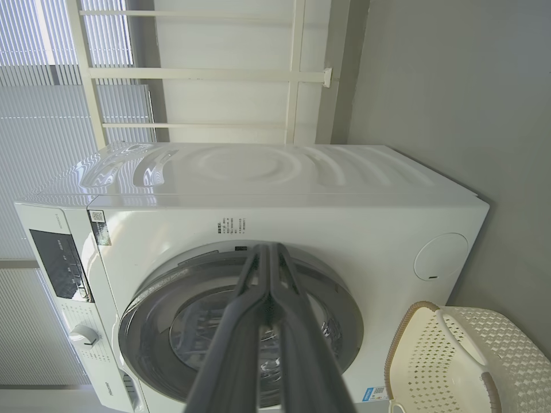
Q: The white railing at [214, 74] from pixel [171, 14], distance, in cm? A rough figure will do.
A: Roughly 24 cm.
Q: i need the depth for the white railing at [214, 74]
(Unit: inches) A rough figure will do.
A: Roughly 38 in.
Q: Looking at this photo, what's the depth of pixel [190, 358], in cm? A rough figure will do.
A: Roughly 56 cm.
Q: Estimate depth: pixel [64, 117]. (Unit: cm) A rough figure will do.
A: Roughly 107 cm.
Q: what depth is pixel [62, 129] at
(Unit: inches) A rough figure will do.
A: Roughly 43 in.
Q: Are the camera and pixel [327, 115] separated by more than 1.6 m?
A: Nope.
